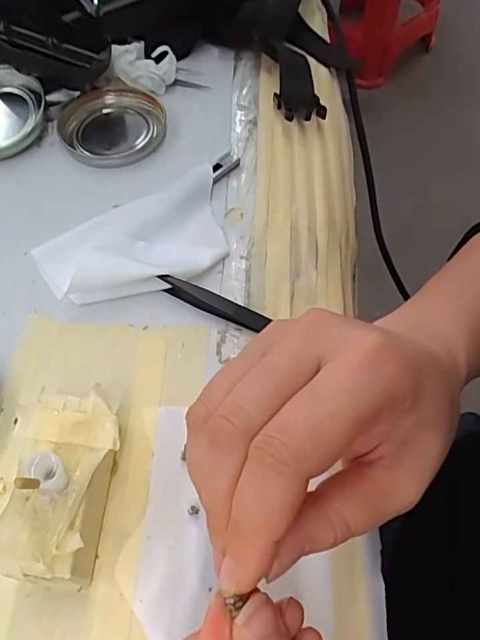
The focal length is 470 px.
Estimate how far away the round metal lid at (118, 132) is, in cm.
35.1
